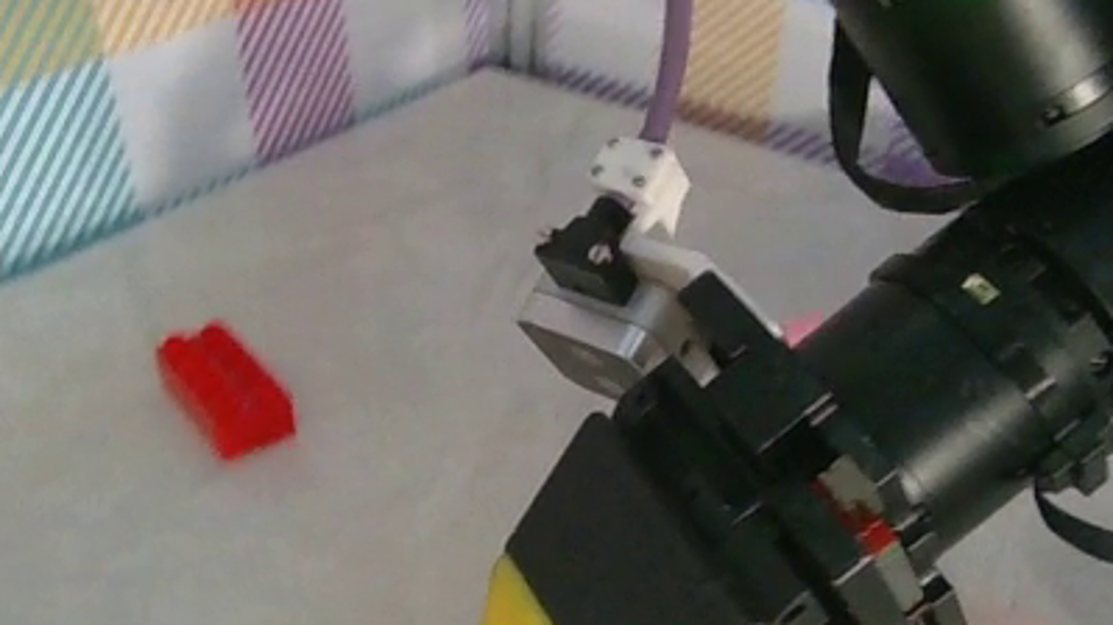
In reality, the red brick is 3 cm wide.
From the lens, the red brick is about 43 cm away.
